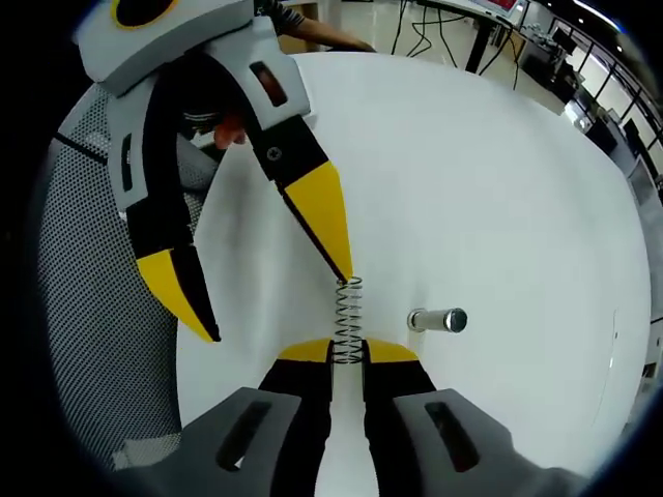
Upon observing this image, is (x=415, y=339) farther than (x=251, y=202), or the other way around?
(x=251, y=202)

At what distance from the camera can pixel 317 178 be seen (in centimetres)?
7.7

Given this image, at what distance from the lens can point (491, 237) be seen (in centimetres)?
15.8

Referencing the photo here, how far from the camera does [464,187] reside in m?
0.175

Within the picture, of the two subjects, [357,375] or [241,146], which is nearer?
[357,375]

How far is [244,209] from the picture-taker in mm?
175

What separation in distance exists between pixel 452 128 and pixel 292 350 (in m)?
0.264

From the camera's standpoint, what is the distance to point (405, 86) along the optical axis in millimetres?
235

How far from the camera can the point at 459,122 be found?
8.22 inches

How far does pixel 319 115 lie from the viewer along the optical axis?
213 mm

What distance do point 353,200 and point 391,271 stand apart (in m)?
0.064

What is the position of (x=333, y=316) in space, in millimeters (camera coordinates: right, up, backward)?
(-4, -48, -144)

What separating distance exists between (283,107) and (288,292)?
4.67 inches

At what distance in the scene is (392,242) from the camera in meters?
0.160

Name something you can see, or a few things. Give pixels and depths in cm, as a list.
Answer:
- small coil spring (349,309): 14.5 cm
- bare metal pin (436,319): 9.7 cm

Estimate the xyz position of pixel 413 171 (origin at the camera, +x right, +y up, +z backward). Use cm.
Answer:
(6.7, 6.8, -18.2)

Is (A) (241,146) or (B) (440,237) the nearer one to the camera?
(B) (440,237)

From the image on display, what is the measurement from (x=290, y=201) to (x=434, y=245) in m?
0.123
